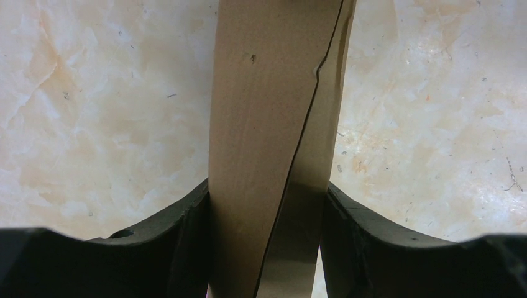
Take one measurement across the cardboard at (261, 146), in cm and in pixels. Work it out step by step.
True size ≈ 5.0 cm
Opposite edges: (210, 143), (332, 152)
Size in pixels = √((332 - 210)² + (152 - 143)²) = 122 px
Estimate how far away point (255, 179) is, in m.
0.103
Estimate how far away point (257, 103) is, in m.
0.097
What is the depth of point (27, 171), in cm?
22.2
